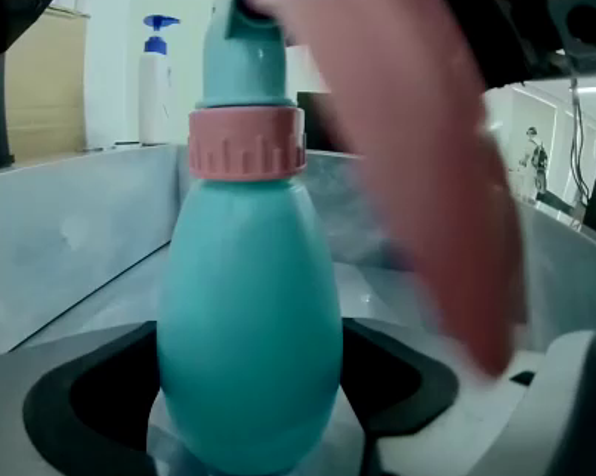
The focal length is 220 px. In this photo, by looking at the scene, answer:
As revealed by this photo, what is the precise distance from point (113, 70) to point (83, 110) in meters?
0.092

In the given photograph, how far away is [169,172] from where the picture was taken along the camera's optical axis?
0.255 meters

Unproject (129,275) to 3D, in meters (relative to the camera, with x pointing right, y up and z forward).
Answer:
(-0.190, -0.049, 0.210)

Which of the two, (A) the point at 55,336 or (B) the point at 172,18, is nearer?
(A) the point at 55,336

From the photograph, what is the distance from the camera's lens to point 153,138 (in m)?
0.231

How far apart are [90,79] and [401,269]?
529 mm

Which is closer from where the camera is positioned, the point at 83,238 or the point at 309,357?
the point at 309,357

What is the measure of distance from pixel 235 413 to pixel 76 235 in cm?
20.1

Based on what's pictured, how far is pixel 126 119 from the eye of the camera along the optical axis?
0.285 meters

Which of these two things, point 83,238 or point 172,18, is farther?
point 172,18

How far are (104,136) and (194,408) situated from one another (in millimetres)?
404

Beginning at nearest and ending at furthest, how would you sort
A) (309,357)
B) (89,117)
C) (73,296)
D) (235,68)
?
(235,68)
(309,357)
(73,296)
(89,117)

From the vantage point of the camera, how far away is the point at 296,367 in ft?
0.221

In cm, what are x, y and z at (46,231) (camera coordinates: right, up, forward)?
(-19.9, -0.1, 11.0)

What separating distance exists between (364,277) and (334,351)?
0.208 m

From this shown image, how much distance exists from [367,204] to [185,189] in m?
0.244

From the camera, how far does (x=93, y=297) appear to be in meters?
0.167

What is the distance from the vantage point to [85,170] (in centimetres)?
13.5

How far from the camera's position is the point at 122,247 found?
20.2cm

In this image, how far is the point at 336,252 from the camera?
0.956 feet

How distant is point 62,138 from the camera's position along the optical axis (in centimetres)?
18.0

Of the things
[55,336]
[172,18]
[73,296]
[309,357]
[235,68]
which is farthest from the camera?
[172,18]

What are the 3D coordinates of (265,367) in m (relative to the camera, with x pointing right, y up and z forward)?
(-0.008, -0.039, 0.063)
